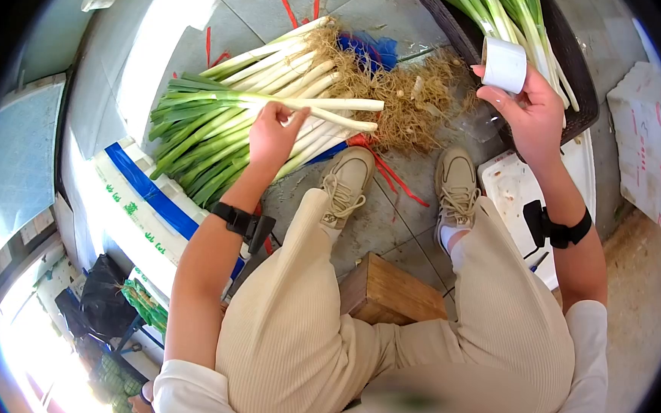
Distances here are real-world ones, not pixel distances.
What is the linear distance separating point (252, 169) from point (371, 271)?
0.385 m

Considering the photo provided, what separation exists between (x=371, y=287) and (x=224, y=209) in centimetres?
37.0

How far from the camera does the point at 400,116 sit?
45.4cm

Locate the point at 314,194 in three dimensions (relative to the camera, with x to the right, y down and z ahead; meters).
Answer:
(-0.025, -0.020, 0.373)

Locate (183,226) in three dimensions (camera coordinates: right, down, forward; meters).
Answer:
(-0.378, 0.047, 0.513)

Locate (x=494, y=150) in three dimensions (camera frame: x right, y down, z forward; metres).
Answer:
(0.418, -0.147, 0.479)

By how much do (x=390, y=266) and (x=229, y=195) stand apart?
0.485m

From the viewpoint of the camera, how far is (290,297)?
0.250 meters

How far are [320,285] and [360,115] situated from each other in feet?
1.151

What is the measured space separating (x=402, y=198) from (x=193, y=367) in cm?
55.2

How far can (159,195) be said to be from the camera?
1.661 ft

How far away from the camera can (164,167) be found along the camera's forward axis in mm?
489

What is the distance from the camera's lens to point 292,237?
313 millimetres

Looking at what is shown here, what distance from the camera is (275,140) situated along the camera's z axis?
362 millimetres

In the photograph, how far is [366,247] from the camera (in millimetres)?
652

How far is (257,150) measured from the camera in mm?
367

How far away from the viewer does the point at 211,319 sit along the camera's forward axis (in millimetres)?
238

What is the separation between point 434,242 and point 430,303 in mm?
179
